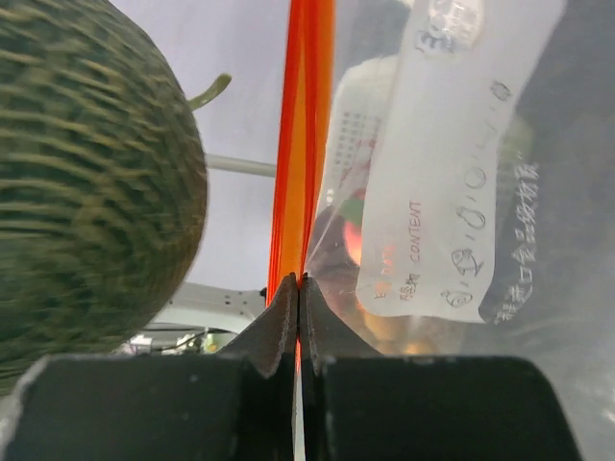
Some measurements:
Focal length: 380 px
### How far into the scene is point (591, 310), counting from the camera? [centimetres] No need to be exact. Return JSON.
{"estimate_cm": 28}

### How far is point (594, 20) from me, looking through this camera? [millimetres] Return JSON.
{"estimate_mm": 289}

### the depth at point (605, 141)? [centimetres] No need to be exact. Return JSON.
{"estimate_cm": 27}

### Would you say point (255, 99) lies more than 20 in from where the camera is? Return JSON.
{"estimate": true}

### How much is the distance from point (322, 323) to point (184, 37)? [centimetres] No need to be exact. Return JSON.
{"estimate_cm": 75}

